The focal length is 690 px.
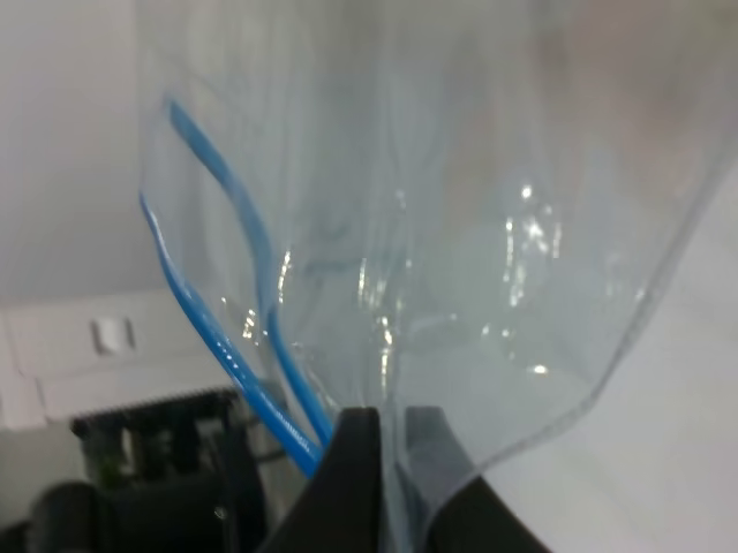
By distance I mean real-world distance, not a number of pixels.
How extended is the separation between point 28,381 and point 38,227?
0.810 m

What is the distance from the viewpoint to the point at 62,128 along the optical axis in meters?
0.810

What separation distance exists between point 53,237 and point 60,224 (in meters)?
0.025

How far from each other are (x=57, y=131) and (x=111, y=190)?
0.096 meters

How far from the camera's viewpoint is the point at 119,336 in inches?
60.83

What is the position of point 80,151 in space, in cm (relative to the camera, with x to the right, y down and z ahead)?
(-34.0, -15.4, 83.2)

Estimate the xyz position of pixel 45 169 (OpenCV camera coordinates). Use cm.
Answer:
(-38.3, -13.3, 83.8)

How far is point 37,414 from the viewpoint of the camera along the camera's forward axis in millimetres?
1616

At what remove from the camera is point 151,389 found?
1.642 meters

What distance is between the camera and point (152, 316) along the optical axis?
1.530 meters

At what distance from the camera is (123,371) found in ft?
5.248

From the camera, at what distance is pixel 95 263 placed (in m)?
0.940

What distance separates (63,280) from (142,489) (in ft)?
1.408

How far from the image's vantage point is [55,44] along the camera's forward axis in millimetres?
749

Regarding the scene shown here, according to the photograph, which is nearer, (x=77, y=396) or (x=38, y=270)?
(x=38, y=270)

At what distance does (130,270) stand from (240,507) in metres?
0.469

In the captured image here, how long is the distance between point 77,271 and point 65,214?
9.2cm

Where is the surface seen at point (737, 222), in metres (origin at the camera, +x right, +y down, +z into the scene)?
(0.092, -0.014, 0.174)

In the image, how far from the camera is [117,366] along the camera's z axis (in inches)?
62.57
